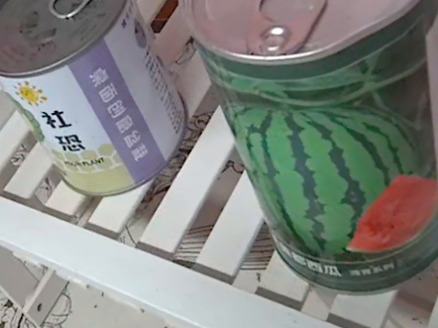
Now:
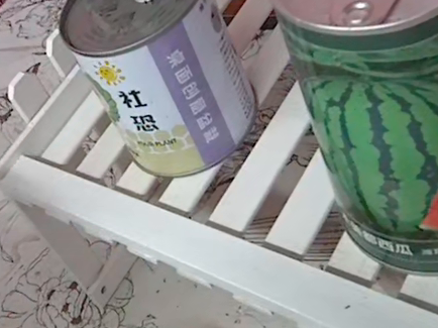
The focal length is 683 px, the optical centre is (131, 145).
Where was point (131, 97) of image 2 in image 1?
[54, 117]
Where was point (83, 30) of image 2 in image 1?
[3, 49]
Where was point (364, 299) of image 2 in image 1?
[294, 323]
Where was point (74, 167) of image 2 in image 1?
[0, 186]
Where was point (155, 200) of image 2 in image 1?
[85, 220]
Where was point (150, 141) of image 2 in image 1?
[77, 161]
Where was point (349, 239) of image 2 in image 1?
[279, 259]
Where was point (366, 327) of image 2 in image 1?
out of view
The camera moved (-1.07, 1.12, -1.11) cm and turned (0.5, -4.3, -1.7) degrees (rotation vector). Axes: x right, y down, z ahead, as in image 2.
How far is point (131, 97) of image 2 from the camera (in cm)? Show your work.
Same point in image 1: (54, 117)
Lens distortion: small
Without the rotation = (54, 117) rotated by (-0.5, 4.3, 1.7) degrees = (106, 122)
Parallax in x = 106 - 131 = -25 px
Pixels from centre = 106 - 131 = -25 px
Depth = (focal length * move right - pixels from centre * move ahead) / parallax = (683 * (-1.07) - (-25) * (-1.11)) / (-25) = (-730.81 - 27.75) / (-25) = -758.56 / (-25) = 30.3 cm
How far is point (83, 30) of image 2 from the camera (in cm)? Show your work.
Same point in image 1: (3, 49)
Lens distortion: small, but non-square pixels can throw off triangulation
Depth ≈ 31.9 cm
